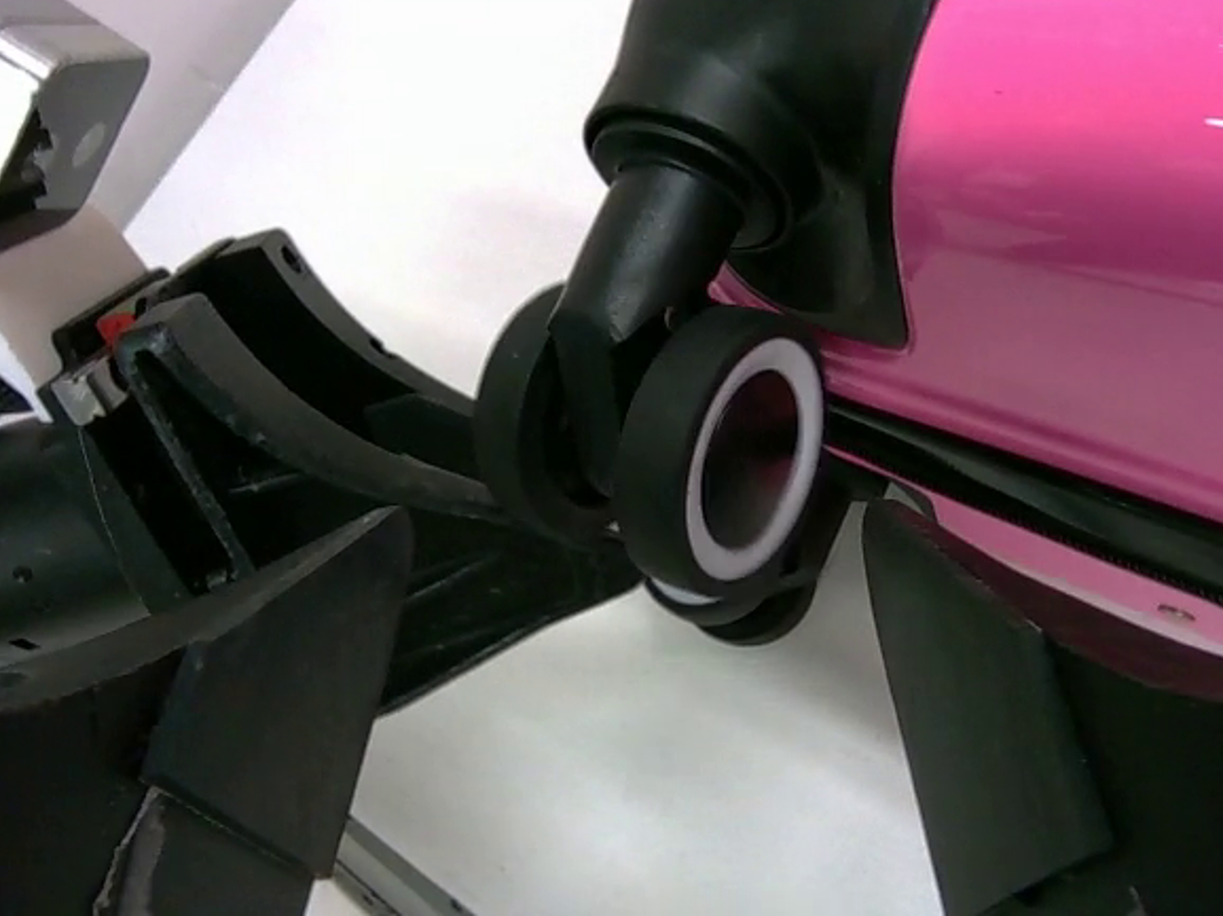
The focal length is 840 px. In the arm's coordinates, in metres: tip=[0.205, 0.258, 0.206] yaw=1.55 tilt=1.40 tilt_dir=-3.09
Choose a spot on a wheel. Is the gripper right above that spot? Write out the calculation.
Wheel: at (718, 449)
Spot straight below the gripper: (832, 697)
Gap right in the image ≈ 0.014 m (as if seen from straight overhead; perspective puts the point's pixel left of the landing spot)
Gap up in the image ≈ 0.014 m
Image right, in the arm's axes = (cos(yaw), sin(yaw)) = (cos(1.55), sin(1.55)) = (0.021, 1.000)
Image up, in the arm's axes = (-sin(yaw), cos(yaw)) = (-1.000, 0.021)
Move = gap right × image right + gap up × image up = 0.014 × (0.021, 1.000) + 0.014 × (-1.000, 0.021) = (-0.014, 0.014) m
Target = tip + move = (0.205, 0.258) + (-0.014, 0.014) = (0.191, 0.272) m
Length of the move = √((-0.014)² + 0.014²) = 0.01980 m
Lined up (within 0.02 m)? 0.01980 < 0.02, so yes
